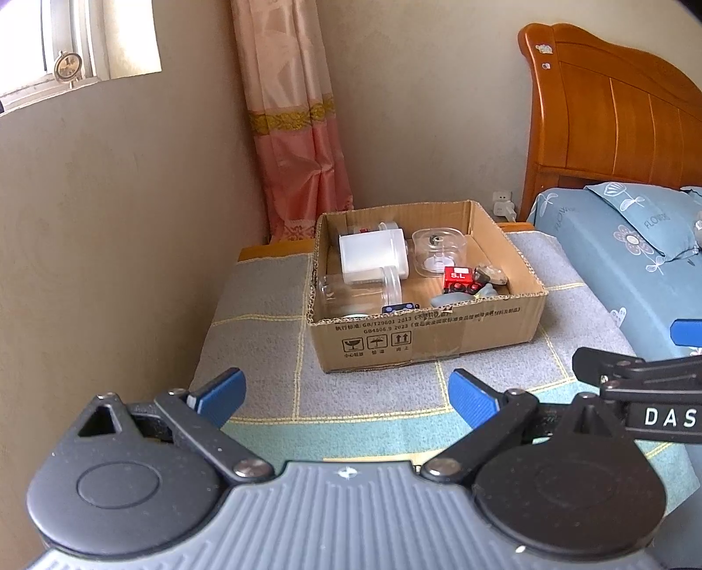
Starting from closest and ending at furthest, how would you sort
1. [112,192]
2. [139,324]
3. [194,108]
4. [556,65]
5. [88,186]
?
[88,186] → [112,192] → [139,324] → [194,108] → [556,65]

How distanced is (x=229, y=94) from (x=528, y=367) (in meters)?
0.803

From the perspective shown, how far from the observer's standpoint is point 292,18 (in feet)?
1.748

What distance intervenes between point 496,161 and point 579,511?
1.305 m

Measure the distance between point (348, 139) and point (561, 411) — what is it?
44.86 inches

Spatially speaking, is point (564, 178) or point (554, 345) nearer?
point (554, 345)

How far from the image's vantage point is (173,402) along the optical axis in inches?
3.34

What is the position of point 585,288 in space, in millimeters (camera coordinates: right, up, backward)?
(365, 9, -406)

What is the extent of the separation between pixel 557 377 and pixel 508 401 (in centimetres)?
28.4

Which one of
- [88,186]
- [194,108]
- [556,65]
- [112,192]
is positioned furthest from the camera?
[556,65]

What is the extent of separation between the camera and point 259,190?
34.56 inches

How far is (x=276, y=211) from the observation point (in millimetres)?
909

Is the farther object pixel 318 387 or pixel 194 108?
pixel 194 108

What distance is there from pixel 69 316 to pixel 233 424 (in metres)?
0.204

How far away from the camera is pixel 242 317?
0.426 m

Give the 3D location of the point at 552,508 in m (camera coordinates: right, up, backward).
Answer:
(0.037, -0.039, -0.041)

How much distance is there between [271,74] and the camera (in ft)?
2.057

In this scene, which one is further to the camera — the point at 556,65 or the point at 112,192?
the point at 556,65

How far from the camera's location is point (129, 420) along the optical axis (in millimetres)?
72

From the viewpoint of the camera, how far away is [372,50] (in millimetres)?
861

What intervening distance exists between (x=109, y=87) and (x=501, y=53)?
46.18 inches

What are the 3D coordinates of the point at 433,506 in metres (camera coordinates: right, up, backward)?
(0.015, -0.038, -0.048)

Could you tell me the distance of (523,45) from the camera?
0.747 metres
